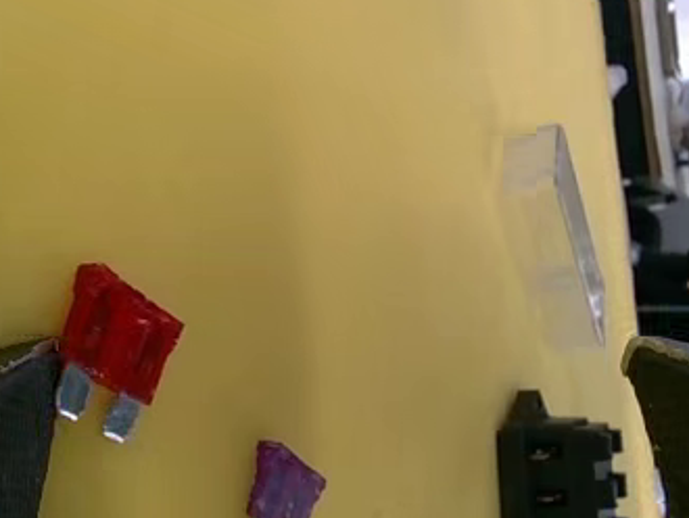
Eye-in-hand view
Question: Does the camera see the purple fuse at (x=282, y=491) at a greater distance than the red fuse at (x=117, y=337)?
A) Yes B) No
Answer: A)

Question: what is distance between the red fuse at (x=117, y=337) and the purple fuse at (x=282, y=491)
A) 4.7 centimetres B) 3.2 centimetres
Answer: A)

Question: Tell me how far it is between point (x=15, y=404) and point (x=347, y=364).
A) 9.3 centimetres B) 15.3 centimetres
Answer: A)

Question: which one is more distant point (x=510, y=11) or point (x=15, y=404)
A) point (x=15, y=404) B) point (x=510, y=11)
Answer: B)

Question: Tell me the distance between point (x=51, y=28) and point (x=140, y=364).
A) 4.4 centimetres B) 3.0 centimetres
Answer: A)

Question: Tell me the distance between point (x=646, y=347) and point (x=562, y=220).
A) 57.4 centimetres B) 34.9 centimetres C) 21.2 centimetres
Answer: C)

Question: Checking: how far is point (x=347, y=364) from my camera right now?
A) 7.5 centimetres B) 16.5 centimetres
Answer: B)

